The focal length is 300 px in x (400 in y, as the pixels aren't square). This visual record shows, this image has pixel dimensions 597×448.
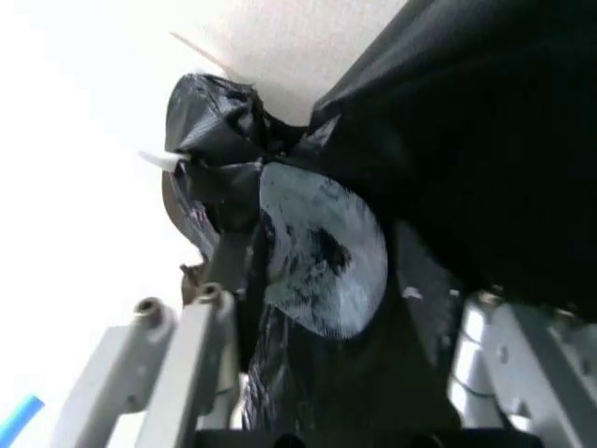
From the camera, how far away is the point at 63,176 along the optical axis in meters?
0.228

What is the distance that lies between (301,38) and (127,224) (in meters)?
0.171

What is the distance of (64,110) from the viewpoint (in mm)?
198

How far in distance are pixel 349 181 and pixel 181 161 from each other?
0.232 ft

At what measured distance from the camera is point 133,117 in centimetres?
18.0

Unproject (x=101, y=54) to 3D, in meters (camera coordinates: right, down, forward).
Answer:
(-0.108, -0.071, 0.168)

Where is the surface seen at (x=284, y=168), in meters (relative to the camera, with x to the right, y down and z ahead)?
(-0.004, -0.016, 0.116)

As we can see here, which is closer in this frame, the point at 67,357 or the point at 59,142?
the point at 59,142

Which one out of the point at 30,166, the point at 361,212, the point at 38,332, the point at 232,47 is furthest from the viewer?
the point at 38,332

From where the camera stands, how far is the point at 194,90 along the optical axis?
0.425 feet

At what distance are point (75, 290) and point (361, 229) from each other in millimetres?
316

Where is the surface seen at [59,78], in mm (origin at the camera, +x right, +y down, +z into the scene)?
(-147, -68, 187)

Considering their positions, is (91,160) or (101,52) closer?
(101,52)

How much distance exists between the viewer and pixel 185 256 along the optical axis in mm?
216

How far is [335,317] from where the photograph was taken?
0.405 feet

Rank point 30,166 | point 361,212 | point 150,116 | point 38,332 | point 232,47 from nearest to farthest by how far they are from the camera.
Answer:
point 361,212 < point 232,47 < point 150,116 < point 30,166 < point 38,332

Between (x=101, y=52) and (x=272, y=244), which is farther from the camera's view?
(x=101, y=52)

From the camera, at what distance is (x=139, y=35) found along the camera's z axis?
155 millimetres

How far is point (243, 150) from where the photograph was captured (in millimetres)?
121

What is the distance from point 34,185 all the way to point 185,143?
20.6cm

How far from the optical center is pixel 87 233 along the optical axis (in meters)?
0.251

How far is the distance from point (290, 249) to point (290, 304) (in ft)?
0.056

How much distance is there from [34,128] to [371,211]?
0.244 meters
